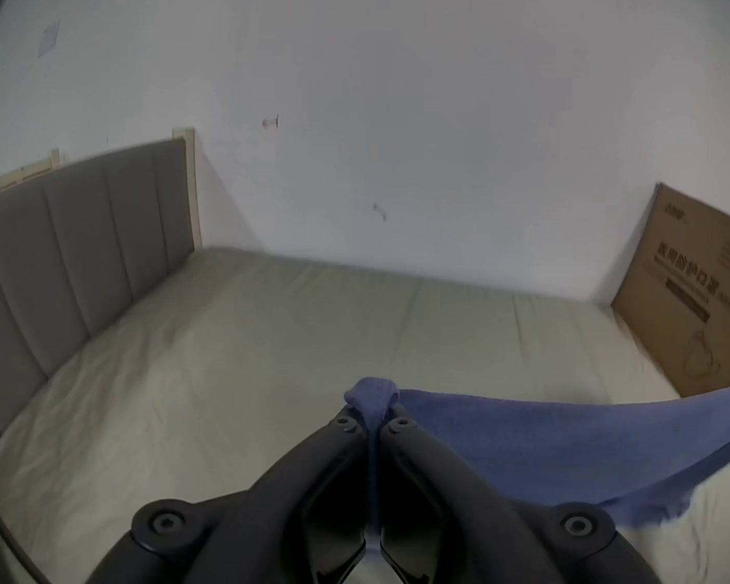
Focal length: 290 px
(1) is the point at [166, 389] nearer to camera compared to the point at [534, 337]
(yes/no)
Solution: yes
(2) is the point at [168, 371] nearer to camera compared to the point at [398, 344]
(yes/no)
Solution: yes
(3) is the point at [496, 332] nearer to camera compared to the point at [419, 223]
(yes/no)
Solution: yes
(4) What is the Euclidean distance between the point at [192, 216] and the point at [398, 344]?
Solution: 75 centimetres or so.
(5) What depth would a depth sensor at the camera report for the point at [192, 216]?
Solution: Close to 82 centimetres.
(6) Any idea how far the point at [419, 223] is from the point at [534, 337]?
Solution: I get 44 centimetres.
